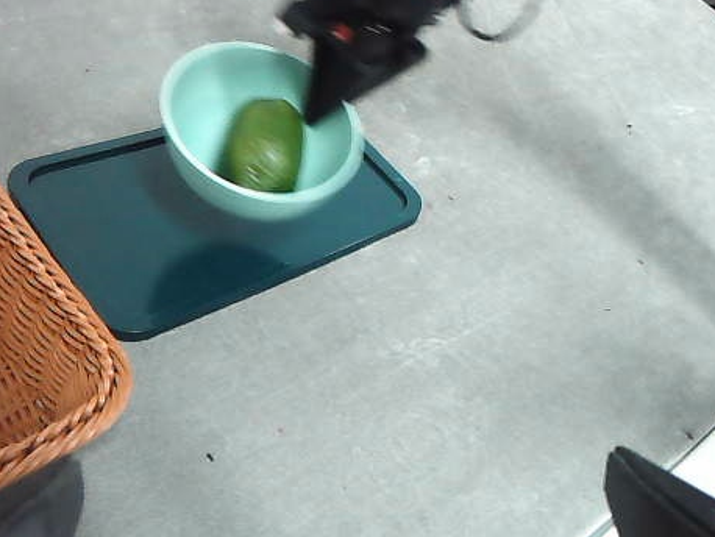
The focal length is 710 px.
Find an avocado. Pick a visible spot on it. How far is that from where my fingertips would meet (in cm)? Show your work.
Where the fingertips would meet: pixel (352, 470), depth ≈ 12.3 cm
Avocado: pixel (266, 144), depth ≈ 45.6 cm
Ahead = object depth - fingertip depth = 45.6 - 12.3 = 33.3 cm
Right of the fingertips ≈ -5.3 cm
Down from the fingertips ≈ -13.0 cm
Straight-line distance = √(ahead² + right² + down²) = √(33.3² + (-5.3)² + (-13.0)²) = 36.1 cm
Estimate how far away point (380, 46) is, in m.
0.435
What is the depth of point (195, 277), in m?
0.456
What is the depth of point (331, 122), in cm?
47.4
